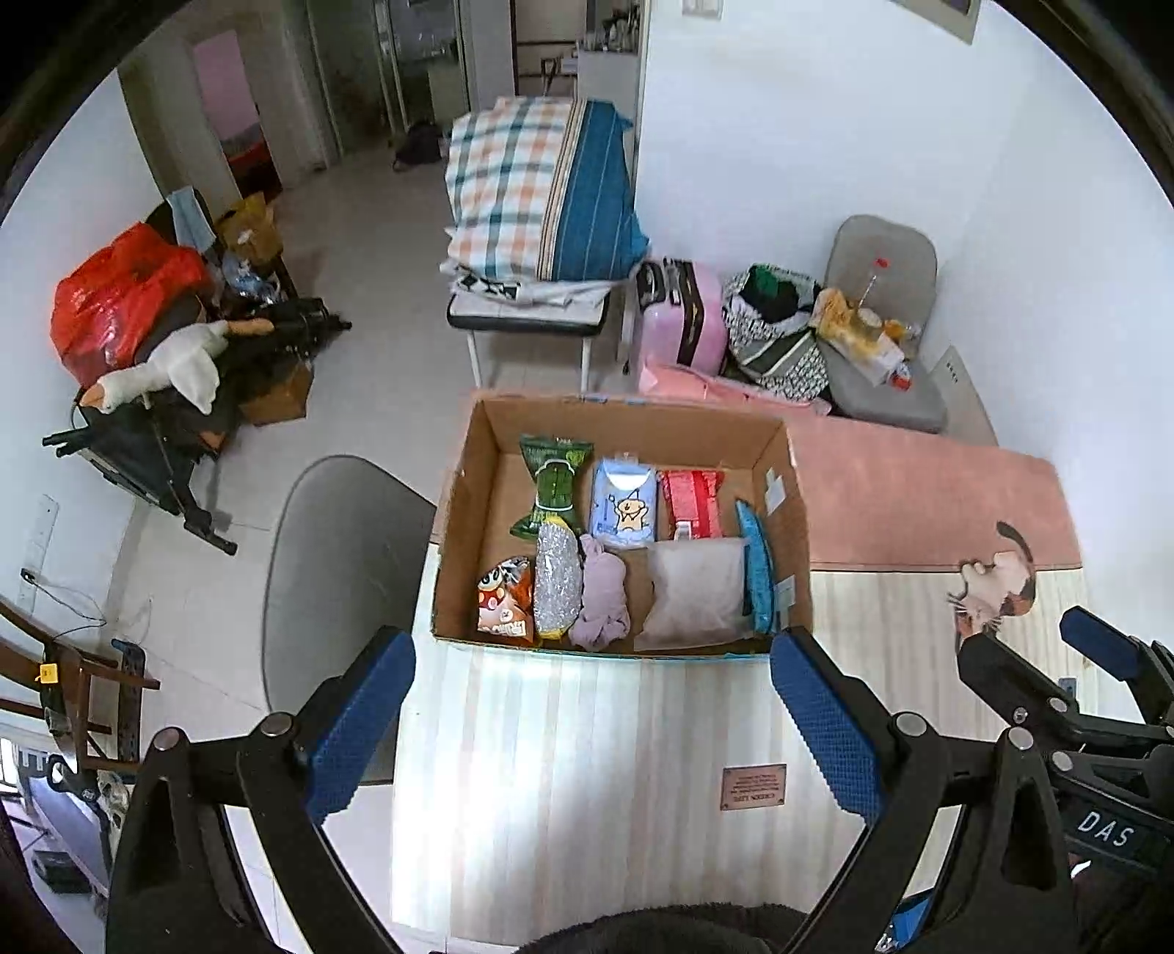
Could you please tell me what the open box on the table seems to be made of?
Brown cardboard
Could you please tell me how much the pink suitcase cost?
I'm sorry, but the photo can't show what the suitcase cost.
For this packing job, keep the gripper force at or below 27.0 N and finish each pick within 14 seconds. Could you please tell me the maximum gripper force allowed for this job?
27.0 N
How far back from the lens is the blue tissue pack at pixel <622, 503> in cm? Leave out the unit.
49.3
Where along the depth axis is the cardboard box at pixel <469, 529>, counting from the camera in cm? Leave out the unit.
45.4
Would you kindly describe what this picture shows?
Two gripper jaws with blue pads reach over a table holding an open box of assorted packets and soft items, in a cluttered room with chairs, folded bedding and a pink suitcase.
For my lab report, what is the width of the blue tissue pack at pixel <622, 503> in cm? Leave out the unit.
7.2
